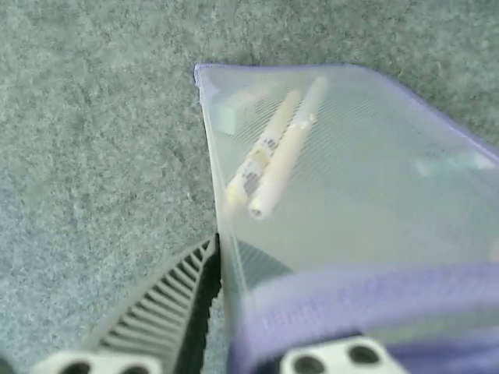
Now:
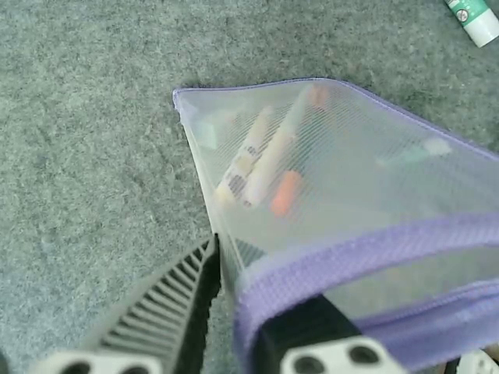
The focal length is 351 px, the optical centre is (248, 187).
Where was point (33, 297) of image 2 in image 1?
[60, 262]
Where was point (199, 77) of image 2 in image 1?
[254, 50]
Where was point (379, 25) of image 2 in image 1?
[454, 13]
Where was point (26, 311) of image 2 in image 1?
[51, 276]
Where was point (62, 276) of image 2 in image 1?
[91, 245]
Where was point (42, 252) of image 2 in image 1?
[72, 218]
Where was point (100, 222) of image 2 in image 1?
[134, 193]
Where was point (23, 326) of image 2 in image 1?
[47, 290]
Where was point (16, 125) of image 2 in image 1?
[57, 80]
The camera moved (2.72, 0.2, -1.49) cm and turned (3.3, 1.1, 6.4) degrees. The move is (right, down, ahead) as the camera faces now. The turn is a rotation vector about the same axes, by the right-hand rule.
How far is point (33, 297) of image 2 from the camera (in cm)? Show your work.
In image 1: (60, 262)
Lens distortion: small
With the camera's turn undone = (60, 262) rotated by (-3.3, -1.1, -6.4) degrees = (59, 306)
Shift in x = 59 - 33 = 26 px
Pixels from centre = 59 - 248 = -189 px
Depth = (focal length * move right - pixels from centre * move ahead) / shift = (351 * 2.72 - (-189) * (-1.49)) / 26 = (954.72 - 281.61) / 26 = 673.11 / 26 = 25.9 cm
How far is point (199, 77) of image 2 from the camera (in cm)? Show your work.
In image 1: (254, 50)
Lens distortion: small
With the camera's turn undone = (254, 50) rotated by (-3.3, -1.1, -6.4) degrees = (233, 73)
Shift in x = 233 - 199 = 34 px
Pixels from centre = 233 - 248 = -15 px
Depth = (focal length * move right - pixels from centre * move ahead) / shift = (351 * 2.72 - (-15) * (-1.49)) / 34 = (954.72 - 22.35) / 34 = 932.37 / 34 = 27.4 cm
